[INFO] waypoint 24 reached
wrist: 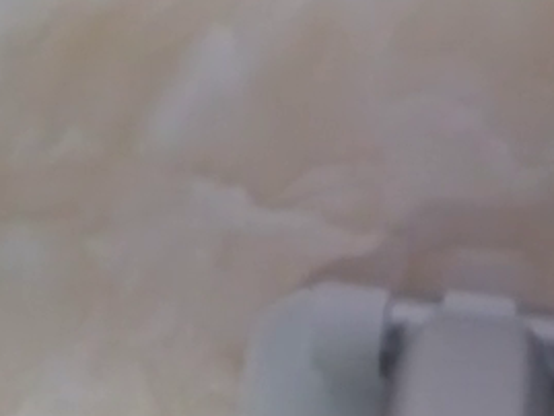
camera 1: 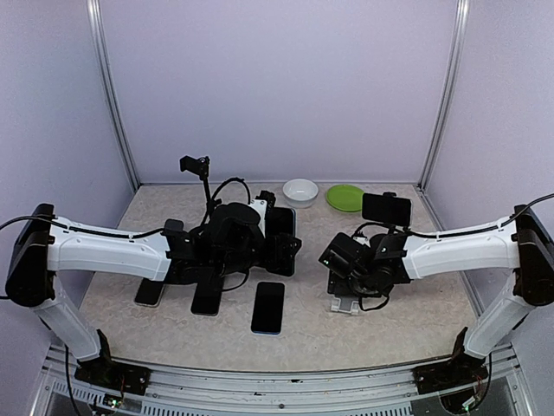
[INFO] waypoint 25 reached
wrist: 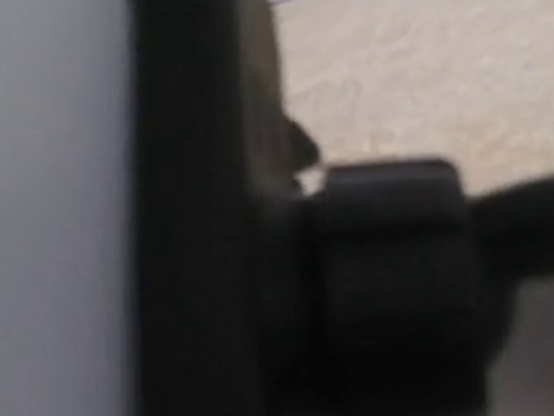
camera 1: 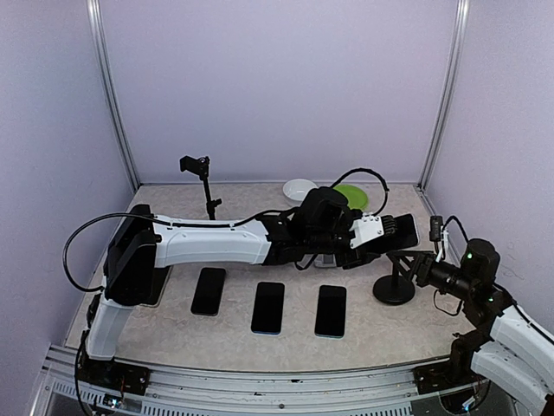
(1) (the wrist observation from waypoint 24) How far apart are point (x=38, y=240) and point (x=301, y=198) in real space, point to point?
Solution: 4.4 cm
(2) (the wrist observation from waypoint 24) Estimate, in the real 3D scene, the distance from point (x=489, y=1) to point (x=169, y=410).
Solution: 8.4 cm
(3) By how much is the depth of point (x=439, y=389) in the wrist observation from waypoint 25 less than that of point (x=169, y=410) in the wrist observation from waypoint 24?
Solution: 8.2 cm
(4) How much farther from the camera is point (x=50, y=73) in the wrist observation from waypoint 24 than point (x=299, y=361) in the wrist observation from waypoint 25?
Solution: 9.7 cm
